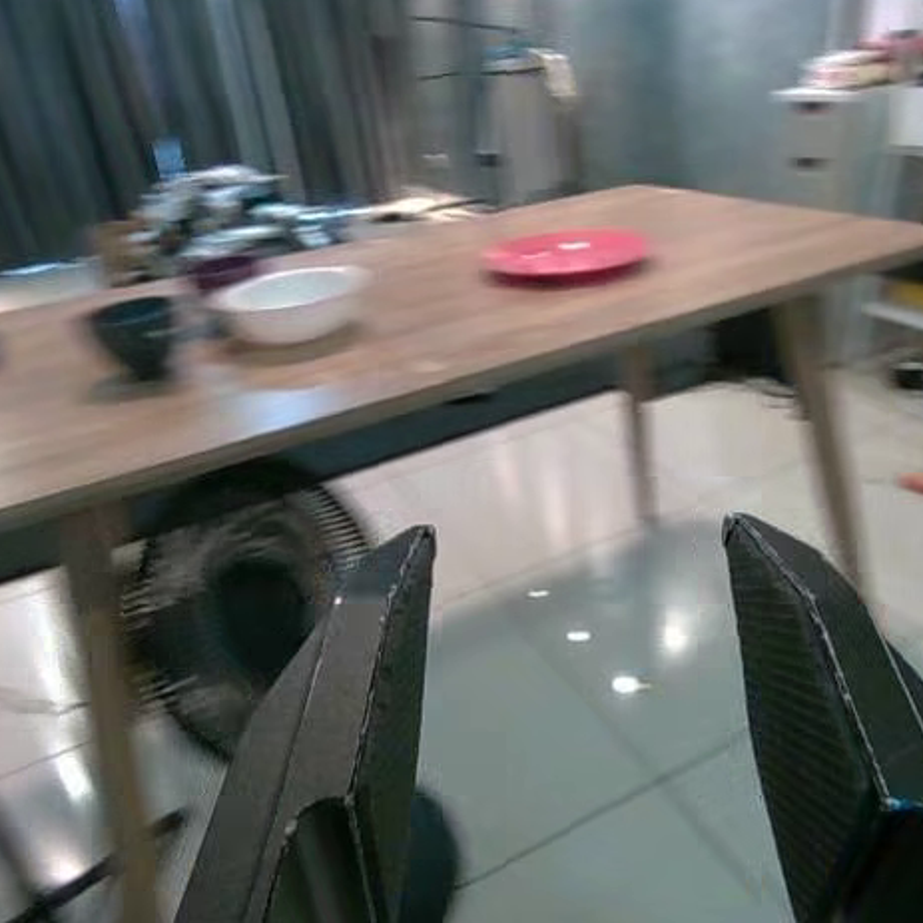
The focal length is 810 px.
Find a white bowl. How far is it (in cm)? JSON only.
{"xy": [288, 300], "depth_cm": 84.5}
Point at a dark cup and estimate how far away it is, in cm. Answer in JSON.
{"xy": [136, 337], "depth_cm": 72.4}
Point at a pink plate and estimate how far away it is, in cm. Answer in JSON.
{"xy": [563, 256], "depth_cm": 97.4}
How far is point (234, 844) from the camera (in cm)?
6.6
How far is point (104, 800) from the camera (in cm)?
71.2
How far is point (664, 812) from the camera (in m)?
0.997
